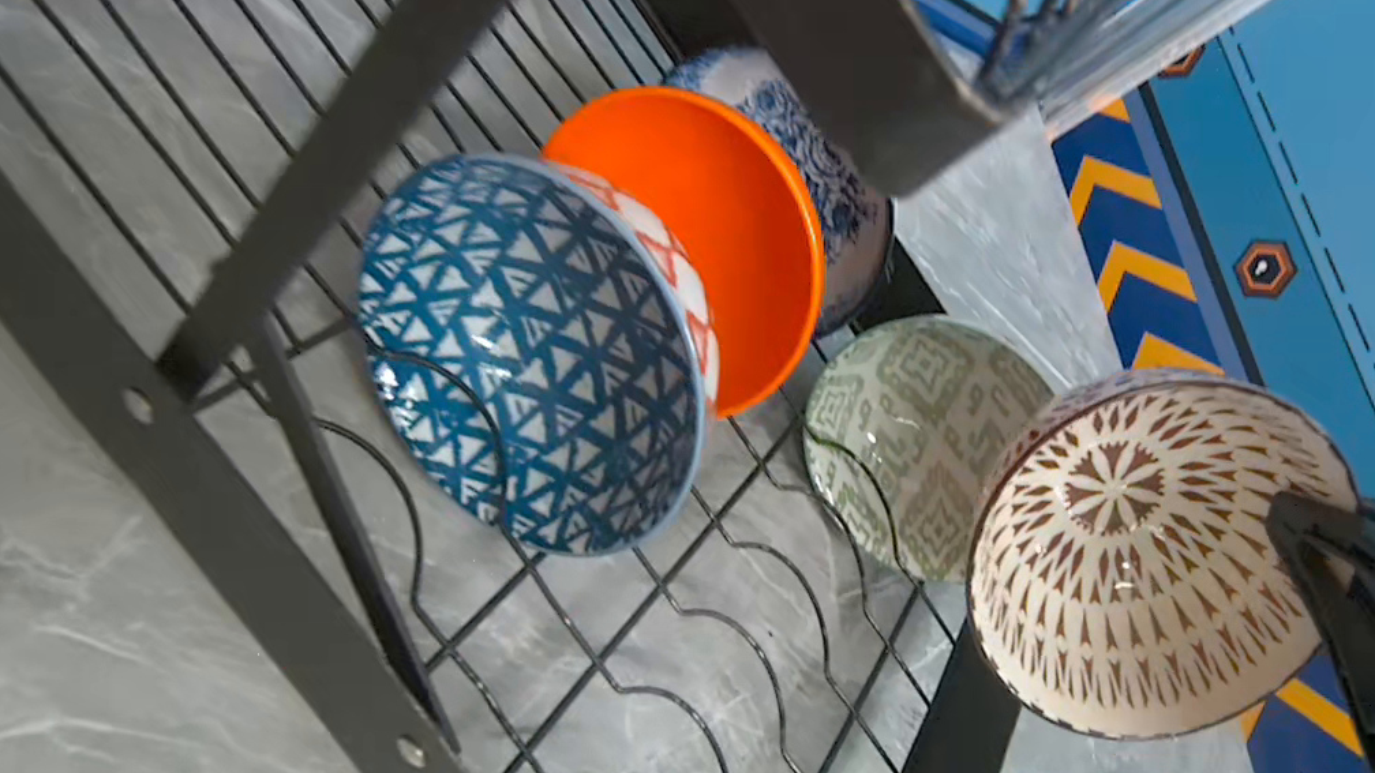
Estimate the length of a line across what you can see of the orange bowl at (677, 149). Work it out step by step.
Physical size ≈ 10.3 cm
Edge pixels: (624, 90), (801, 358)
Apparent size = sqrt((801 - 624)^2 + (358 - 90)^2) = 321 px
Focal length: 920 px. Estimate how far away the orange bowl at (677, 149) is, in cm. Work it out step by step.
Depth = focal length * physical size / apparent size = 920 * 10.3 / 321 = 29.5 cm
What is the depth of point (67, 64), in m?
0.271
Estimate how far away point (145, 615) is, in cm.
23.8
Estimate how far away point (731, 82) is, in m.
0.379
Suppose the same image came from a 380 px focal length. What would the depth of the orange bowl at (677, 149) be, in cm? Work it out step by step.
Depth = focal length * physical size / apparent size = 380 * 10.3 / 321 = 12.2 cm
